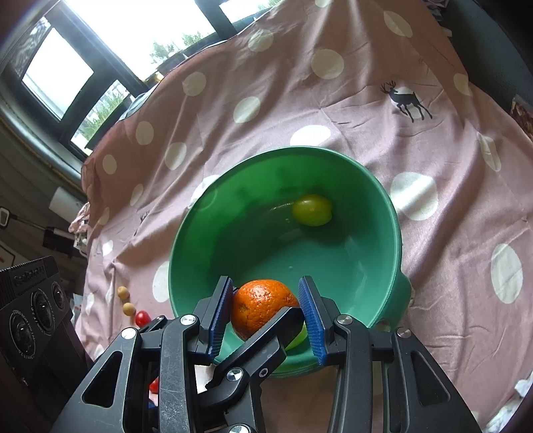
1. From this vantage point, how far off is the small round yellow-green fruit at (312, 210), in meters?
0.205 m.
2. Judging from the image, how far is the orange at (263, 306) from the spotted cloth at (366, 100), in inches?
14.3 in.
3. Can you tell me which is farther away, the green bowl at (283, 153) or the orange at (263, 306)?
The green bowl.
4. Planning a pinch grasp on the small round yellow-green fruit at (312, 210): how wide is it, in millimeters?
44 mm.
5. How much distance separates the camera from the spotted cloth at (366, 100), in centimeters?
27.5 cm.
